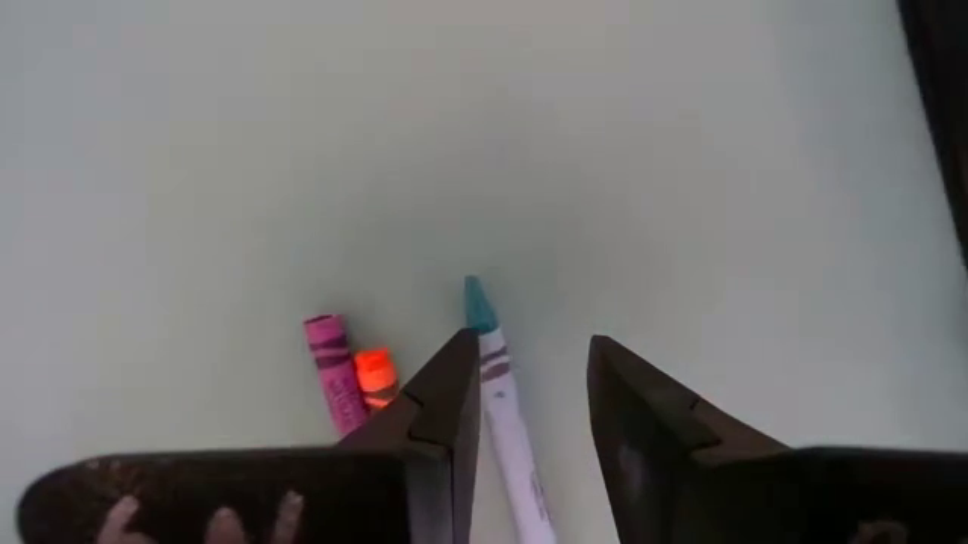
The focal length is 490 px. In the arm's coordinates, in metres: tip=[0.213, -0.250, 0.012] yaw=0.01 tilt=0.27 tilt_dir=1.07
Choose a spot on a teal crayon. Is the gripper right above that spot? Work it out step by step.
Teal crayon: pixel (499, 387)
Where the gripper would land: (537, 356)
Offset right in the image ≈ -0.010 m
Offset up in the image ≈ -0.004 m
Image right, in the arm's axes = (cos(yaw), sin(yaw)) = (cos(0.01), sin(0.01)) = (1.000, 0.010)
Image up, in the arm's axes = (-sin(yaw), cos(yaw)) = (-0.010, 1.000)
Move = offset right × image right + offset up × image up = -0.010 × (1.000, 0.010) + (-0.004) × (-0.010, 1.000) = (-0.010, -0.004) m
New position = tip + move = (0.213, -0.250) + (-0.010, -0.004) = (0.203, -0.254) m
Length of the move = √((-0.010)² + (-0.004)²) = 0.011 m
Lined up (within 0.02 m)? 0.011 < 0.02, so yes
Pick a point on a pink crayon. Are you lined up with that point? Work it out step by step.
Pink crayon: pixel (330, 367)
Where the gripper would land: (537, 356)
Offset right in the image ≈ -0.043 m
Offset up in the image ≈ 0.001 m
Image right, in the arm's axes = (cos(yaw), sin(yaw)) = (cos(0.01), sin(0.01)) = (1.000, 0.010)
Image up, in the arm's axes = (-sin(yaw), cos(yaw)) = (-0.010, 1.000)
Move = offset right × image right + offset up × image up = -0.043 × (1.000, 0.010) + 0.001 × (-0.010, 1.000) = (-0.043, 0.001) m
New position = tip + move = (0.213, -0.250) + (-0.043, 0.001) = (0.170, -0.249) m
Length of the move = √((-0.043)² + 0.001²) = 0.043 m
Lined up (within 0.02 m)? 0.043 ≥ 0.02, so no
